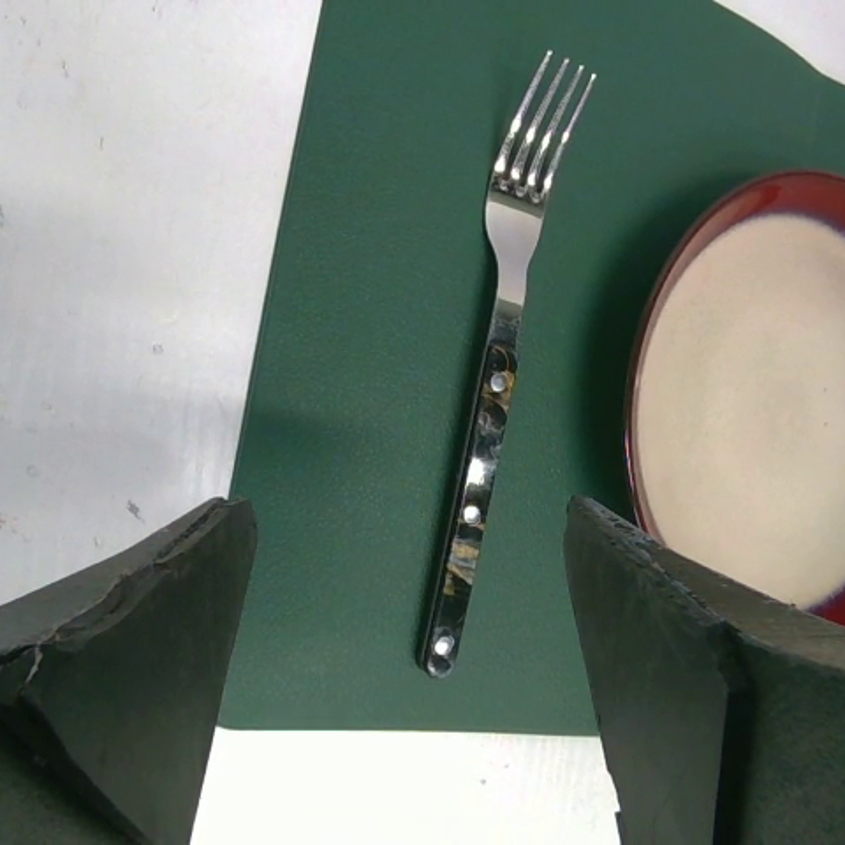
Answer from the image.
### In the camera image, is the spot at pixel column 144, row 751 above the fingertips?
No.

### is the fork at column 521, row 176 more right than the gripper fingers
Yes

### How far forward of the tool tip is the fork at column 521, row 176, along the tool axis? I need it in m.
The fingertips would draw level with the fork at column 521, row 176 after a forward move of 0.145m.

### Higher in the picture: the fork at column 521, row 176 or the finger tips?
The fork at column 521, row 176 is higher in the picture.

